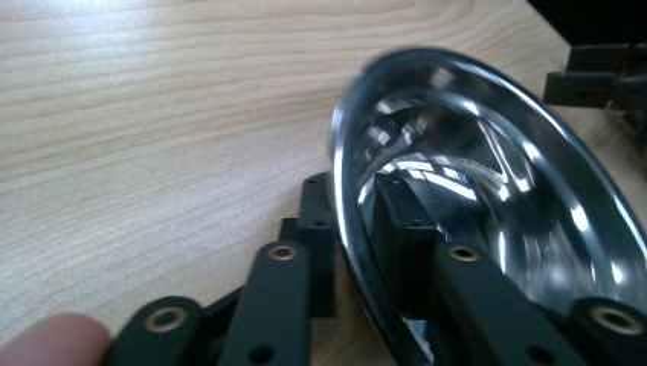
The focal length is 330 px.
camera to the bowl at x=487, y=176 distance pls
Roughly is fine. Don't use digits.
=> seven inches
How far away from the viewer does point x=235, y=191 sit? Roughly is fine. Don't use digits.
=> five inches
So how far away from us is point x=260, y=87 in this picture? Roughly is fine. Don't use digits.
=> six inches
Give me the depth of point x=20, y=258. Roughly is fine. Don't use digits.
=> three inches
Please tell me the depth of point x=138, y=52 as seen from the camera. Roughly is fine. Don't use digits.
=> five inches
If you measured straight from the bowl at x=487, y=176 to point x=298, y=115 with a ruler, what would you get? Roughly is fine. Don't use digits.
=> four inches
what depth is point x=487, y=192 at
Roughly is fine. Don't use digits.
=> seven inches
